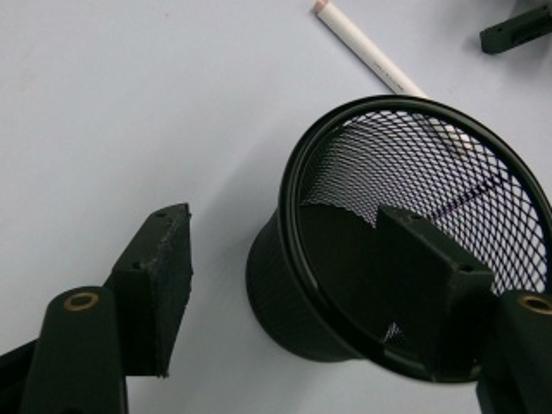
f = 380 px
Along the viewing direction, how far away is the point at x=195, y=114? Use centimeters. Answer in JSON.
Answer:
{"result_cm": 22.5}
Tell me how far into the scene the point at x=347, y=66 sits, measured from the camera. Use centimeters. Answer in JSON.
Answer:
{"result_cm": 26.3}
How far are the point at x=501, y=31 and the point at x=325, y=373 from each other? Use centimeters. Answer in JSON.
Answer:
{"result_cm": 26.2}
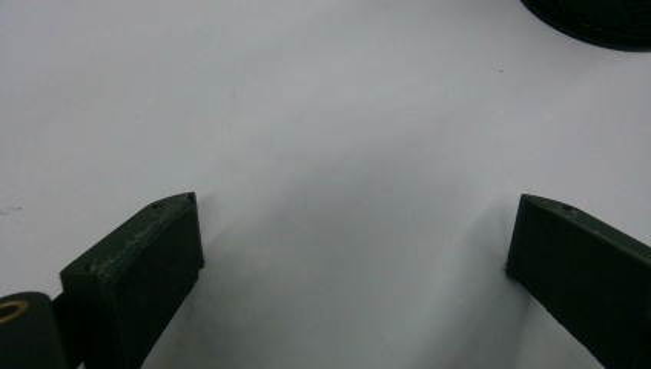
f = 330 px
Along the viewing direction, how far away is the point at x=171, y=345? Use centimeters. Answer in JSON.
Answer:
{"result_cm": 9.2}
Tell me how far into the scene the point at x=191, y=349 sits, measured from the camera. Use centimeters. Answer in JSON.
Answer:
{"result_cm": 9.1}
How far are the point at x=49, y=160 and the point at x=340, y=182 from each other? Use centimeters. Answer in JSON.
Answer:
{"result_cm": 10.3}
